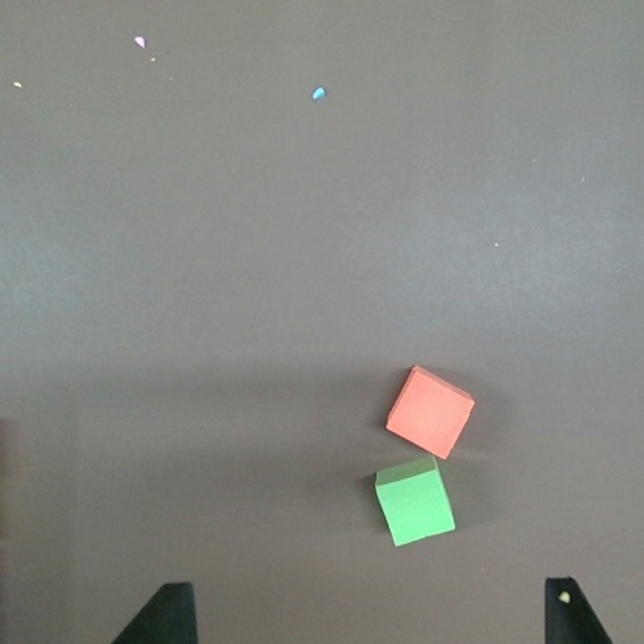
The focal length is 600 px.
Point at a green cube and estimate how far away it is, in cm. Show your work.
Pixel: (412, 492)
Endpoints: (402, 464), (426, 537)
Size in pixels = sqrt((426 - 402)**2 + (537 - 464)**2) = 77 px
Real size ~ 7.2 cm
Distance from the camera = focal length * real size / size in pixels = 600 * 7.2 / 77 = 56.1 cm
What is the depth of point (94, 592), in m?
0.619
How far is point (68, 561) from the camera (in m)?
0.615
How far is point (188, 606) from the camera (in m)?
0.149
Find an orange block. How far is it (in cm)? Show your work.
Pixel: (429, 415)
Endpoints: (398, 396), (461, 428)
Size in pixels = sqrt((461 - 398)**2 + (428 - 396)**2) = 71 px
Real size ~ 6.3 cm
Distance from the camera = focal length * real size / size in pixels = 600 * 6.3 / 71 = 53.2 cm
